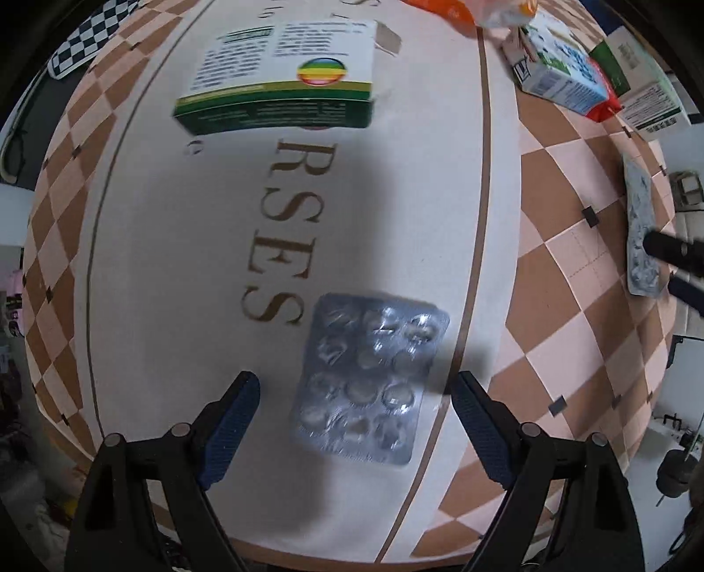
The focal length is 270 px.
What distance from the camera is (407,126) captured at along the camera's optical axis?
0.391ft

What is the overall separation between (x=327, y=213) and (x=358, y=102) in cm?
5.3

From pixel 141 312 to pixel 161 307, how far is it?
15mm

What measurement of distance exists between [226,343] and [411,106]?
15.2cm

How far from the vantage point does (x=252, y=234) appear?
117 mm

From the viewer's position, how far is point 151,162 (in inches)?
4.41

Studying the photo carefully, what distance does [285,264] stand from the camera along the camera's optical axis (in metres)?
0.118

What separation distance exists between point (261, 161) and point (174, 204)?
0.052m

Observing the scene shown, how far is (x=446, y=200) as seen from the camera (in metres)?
0.120

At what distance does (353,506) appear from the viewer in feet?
0.357

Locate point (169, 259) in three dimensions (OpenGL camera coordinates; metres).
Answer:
(-0.093, 0.014, -0.115)

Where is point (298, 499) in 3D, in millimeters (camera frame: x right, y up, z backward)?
(-29, -113, -109)

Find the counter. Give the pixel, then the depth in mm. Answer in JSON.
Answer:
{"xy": [176, 264], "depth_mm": 116}

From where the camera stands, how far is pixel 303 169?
11.8 cm

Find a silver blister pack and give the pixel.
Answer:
[372,379]

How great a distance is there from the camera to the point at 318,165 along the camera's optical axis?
0.388 feet
